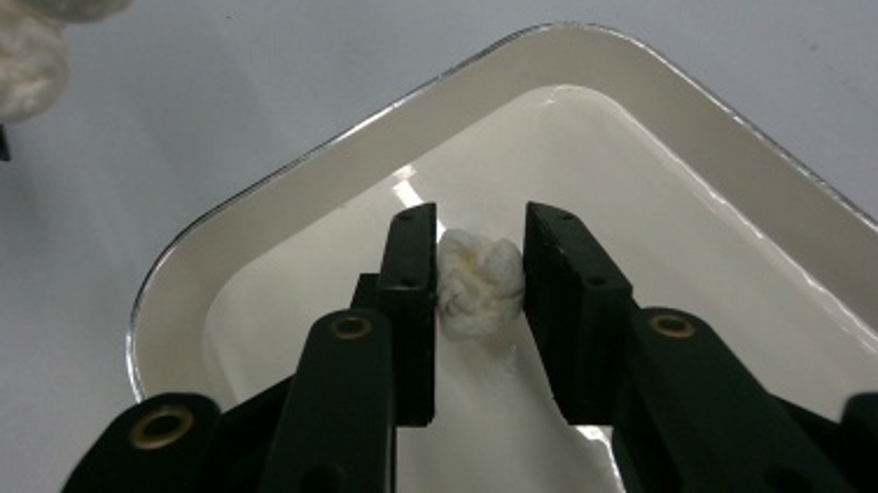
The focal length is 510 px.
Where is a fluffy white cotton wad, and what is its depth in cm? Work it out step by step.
Pixel: (482, 274)
Endpoints: (481, 237), (481, 335)
Size in pixels = 335 - 237 = 98 px
Actual size ≈ 1.8 cm
Depth = focal length · actual size / size in pixels = 510 · 1.8 / 98 = 9.4 cm
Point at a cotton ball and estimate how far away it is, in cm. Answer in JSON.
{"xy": [22, 64], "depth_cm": 7.2}
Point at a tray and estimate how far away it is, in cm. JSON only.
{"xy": [568, 122], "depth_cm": 14.9}
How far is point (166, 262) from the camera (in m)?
0.121
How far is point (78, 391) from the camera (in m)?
0.127
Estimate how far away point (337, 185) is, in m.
0.139
